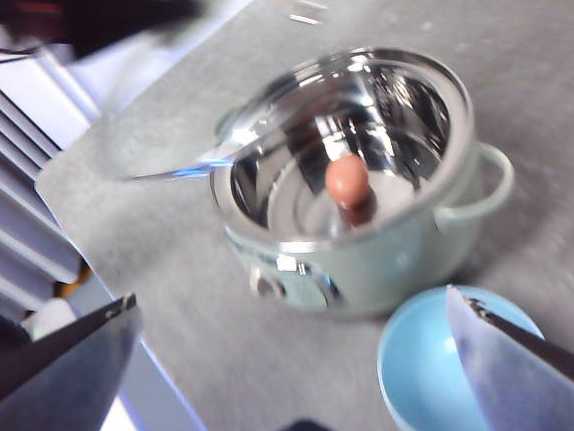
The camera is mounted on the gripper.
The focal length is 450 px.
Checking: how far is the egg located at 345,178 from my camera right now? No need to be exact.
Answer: 421 mm
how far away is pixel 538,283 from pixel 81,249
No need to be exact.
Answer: 573 mm
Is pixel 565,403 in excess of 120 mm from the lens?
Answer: No
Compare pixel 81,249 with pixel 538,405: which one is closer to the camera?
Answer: Pixel 538,405
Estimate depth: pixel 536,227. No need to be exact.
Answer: 424 mm
